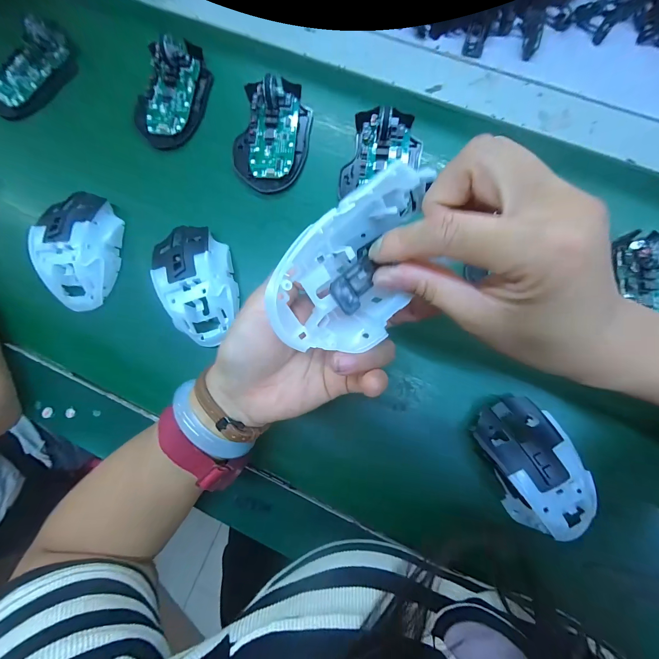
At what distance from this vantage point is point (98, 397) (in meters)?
0.285

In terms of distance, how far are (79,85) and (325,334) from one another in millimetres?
434

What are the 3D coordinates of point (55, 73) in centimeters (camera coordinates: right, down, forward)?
(-30.6, -28.6, 32.9)

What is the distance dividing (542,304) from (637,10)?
423 millimetres

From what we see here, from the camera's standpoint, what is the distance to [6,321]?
30.4 cm

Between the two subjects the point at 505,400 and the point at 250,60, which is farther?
the point at 250,60

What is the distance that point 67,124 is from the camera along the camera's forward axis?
1.127 feet

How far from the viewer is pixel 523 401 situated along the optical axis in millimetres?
246

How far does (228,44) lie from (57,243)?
0.918ft

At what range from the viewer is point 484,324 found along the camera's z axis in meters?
0.138

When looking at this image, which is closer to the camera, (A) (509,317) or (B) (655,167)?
(A) (509,317)

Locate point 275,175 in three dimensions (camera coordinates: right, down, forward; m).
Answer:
(-0.055, -0.155, 0.295)

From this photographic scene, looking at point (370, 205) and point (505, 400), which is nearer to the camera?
point (370, 205)

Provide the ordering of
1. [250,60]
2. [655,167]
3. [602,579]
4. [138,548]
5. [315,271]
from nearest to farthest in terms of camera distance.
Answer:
[315,271]
[138,548]
[602,579]
[655,167]
[250,60]

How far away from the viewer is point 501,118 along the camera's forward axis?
0.971 feet

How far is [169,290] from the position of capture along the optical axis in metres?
0.259

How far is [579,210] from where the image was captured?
0.108 m

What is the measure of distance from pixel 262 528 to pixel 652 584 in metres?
0.320

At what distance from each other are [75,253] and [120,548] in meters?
0.250

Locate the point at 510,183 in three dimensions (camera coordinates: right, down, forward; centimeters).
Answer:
(7.0, -5.7, 11.4)

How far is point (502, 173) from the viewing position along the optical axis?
114mm

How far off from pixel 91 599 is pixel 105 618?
2.3 cm

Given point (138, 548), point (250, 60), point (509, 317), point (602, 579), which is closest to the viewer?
point (509, 317)
